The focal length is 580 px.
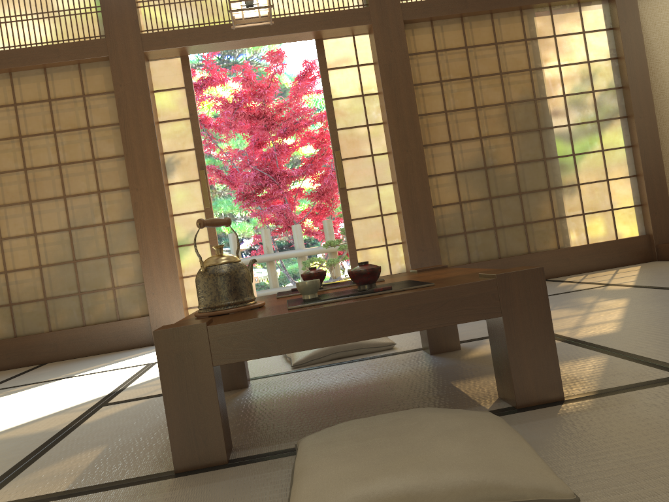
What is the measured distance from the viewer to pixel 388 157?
4.77 metres

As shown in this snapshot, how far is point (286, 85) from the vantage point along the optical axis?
10951 mm

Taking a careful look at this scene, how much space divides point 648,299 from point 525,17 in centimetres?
291

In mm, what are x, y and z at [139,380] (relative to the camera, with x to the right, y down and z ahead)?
(-968, 640, 2875)

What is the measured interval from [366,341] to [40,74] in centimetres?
349

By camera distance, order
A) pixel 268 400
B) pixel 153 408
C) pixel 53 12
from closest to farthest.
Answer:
1. pixel 268 400
2. pixel 153 408
3. pixel 53 12

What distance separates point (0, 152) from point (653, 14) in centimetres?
540

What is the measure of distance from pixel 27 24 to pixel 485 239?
3.96 metres

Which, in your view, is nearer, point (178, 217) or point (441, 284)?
point (441, 284)

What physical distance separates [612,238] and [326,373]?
138 inches

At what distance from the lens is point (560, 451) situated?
3.85 ft

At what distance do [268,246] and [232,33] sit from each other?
3196mm

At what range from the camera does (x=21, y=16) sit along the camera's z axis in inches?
174

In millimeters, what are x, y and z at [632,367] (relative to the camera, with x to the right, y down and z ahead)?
(879, 342, 1708)

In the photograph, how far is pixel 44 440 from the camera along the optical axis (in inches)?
76.7

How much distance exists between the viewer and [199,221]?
1.75m

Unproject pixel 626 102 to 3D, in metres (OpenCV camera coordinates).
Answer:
(2.44, -1.24, 4.84)

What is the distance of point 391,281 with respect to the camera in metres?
2.04

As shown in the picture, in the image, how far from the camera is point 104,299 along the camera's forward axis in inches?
175

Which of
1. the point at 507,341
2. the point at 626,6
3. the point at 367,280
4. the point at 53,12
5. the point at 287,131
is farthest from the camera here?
the point at 287,131

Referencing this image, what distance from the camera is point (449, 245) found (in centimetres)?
471

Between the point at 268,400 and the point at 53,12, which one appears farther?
the point at 53,12

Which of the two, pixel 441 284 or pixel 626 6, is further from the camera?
pixel 626 6
